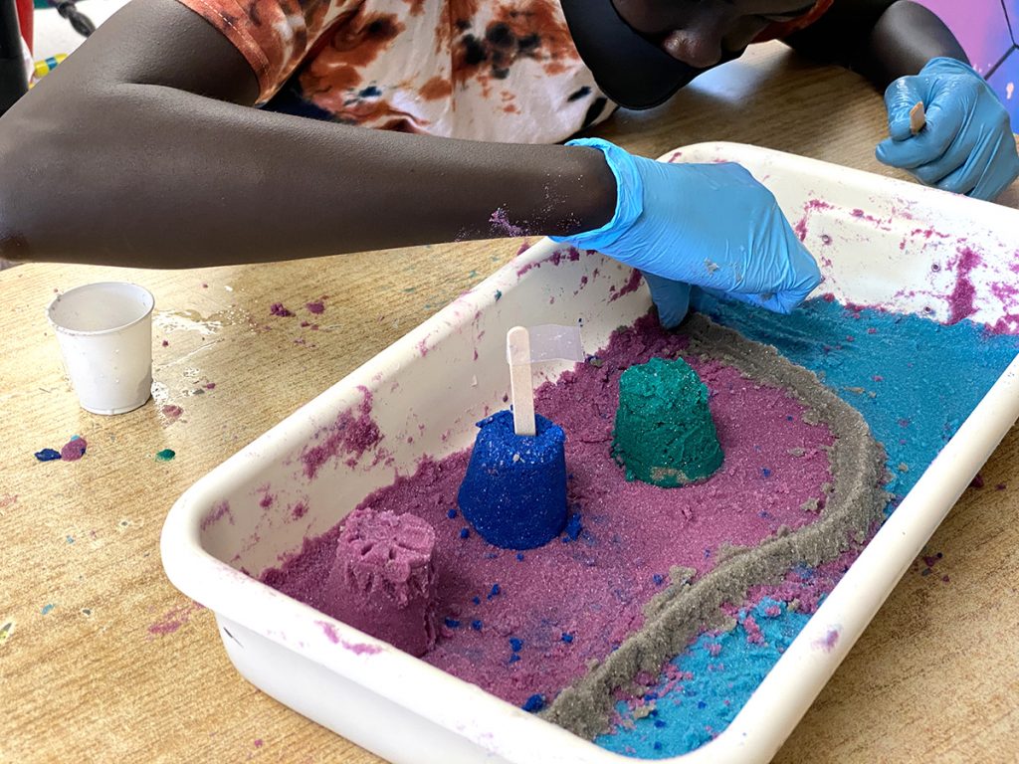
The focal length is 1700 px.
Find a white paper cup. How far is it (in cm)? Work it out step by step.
Position in the image: (106, 343)
Opposite edges: (96, 285), (118, 413)
Span in pixels = √((118 - 96)² + (413 - 285)²) = 130 px
Real span ≈ 6.2 cm
Depth = focal length · real span / span in pixels = 1700 · 6.2 / 130 = 81.1 cm
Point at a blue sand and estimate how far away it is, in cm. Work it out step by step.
Position in the image: (515, 482)
Opposite edges: (511, 413), (514, 548)
Span in pixels = √((514 - 511)² + (548 - 413)²) = 135 px
Real span ≈ 5.9 cm
Depth = focal length · real span / span in pixels = 1700 · 5.9 / 135 = 74.3 cm
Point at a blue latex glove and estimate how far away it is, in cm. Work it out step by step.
Position in the image: (701, 235)
Opposite edges: (569, 144), (818, 282)
Span in pixels = √((818 - 569)² + (282 - 144)²) = 285 px
Real span ≈ 13.7 cm
Depth = focal length · real span / span in pixels = 1700 · 13.7 / 285 = 81.7 cm
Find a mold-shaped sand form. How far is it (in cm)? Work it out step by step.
Position in the image: (385, 579)
Opposite edges: (367, 507), (404, 650)
Span in pixels = √((404 - 367)² + (650 - 507)²) = 148 px
Real span ≈ 5.8 cm
Depth = focal length · real span / span in pixels = 1700 · 5.8 / 148 = 66.6 cm
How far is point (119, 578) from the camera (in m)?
0.726
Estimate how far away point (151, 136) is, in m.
0.747
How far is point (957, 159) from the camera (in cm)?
94.9
